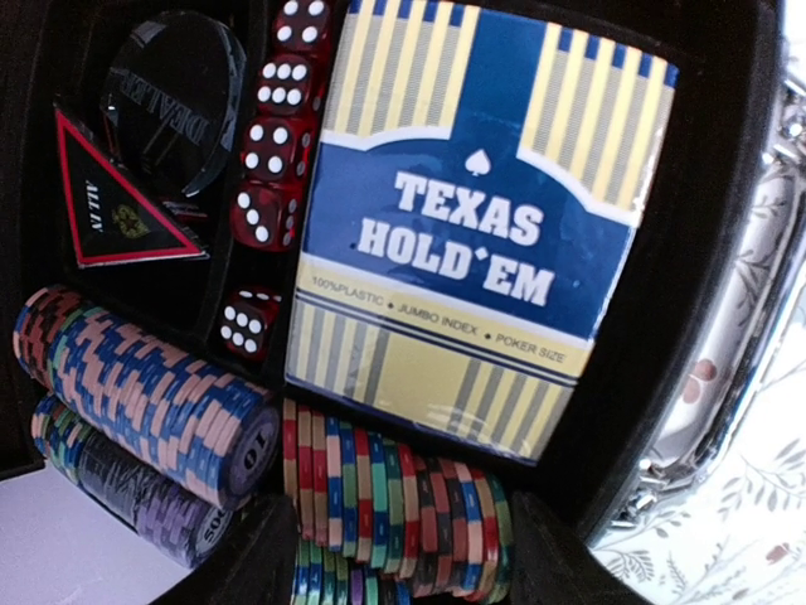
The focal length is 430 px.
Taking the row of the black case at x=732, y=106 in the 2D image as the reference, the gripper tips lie below it.
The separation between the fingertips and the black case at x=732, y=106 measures 0.11 m.
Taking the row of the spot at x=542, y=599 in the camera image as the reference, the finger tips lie above it.
